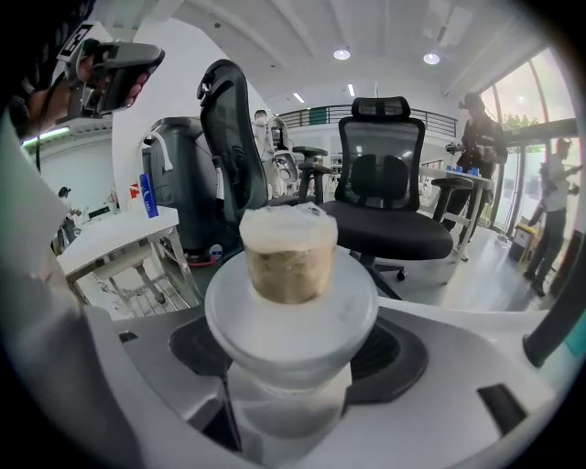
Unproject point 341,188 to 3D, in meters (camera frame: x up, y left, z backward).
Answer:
(0.274, -0.286, -0.804)

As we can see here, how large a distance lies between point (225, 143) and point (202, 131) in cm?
40.1

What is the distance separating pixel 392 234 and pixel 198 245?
1.104m

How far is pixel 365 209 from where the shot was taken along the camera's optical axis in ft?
2.054

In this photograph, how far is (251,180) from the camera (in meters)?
0.574

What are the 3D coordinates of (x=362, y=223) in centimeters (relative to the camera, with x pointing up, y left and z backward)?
(2.8, -22.4, -43.1)

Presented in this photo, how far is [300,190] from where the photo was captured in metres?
0.702

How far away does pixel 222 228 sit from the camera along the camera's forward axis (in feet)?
3.257

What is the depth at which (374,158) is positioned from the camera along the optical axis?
67.5 cm

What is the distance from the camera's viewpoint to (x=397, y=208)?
667 millimetres

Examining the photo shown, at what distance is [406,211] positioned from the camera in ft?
2.111

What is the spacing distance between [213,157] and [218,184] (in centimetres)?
14.4

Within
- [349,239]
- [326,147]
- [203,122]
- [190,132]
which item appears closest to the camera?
[349,239]

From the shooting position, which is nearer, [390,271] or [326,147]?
[390,271]

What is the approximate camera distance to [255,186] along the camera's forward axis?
57.6cm

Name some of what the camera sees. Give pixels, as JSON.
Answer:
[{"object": "bottle", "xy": [290, 270]}]

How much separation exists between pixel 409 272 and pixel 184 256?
4.467ft

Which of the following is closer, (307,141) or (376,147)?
(376,147)
